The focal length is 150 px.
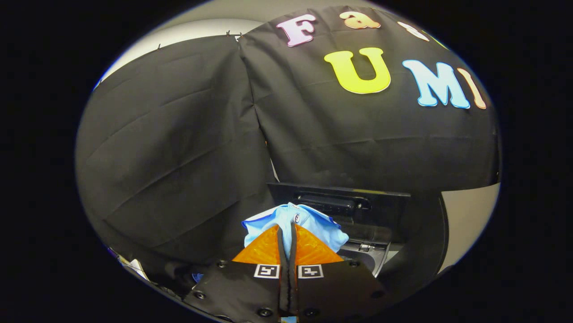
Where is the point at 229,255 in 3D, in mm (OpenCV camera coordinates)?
(-418, 683, 763)

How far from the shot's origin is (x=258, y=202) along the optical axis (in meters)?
0.865

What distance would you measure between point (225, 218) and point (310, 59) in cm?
115.4

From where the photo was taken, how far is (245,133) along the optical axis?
790 millimetres

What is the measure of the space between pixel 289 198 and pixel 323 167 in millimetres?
520

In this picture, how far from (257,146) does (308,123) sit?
12.95 inches

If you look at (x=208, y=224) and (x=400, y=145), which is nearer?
(x=400, y=145)

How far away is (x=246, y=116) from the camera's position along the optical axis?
30.86 inches

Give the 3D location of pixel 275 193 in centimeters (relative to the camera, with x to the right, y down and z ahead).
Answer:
(-4.9, 9.1, 43.7)

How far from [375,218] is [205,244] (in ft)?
2.987

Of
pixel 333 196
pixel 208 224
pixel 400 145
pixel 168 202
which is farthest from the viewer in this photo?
pixel 208 224

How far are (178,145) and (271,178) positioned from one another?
1.947 ft

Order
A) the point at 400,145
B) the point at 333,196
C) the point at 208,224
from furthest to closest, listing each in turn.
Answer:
the point at 208,224 > the point at 400,145 > the point at 333,196

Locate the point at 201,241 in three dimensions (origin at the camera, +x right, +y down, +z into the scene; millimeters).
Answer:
(-540, 509, 646)

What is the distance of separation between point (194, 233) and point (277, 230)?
2.735 feet

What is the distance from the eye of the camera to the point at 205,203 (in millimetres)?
677

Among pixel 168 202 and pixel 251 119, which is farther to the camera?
pixel 251 119

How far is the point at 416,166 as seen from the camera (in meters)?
0.604

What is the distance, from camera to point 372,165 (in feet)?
2.465

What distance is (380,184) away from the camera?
770mm

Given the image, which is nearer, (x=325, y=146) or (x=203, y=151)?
(x=203, y=151)

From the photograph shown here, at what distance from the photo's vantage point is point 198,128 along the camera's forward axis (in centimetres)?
62.4

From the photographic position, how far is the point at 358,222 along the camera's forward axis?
0.323 m
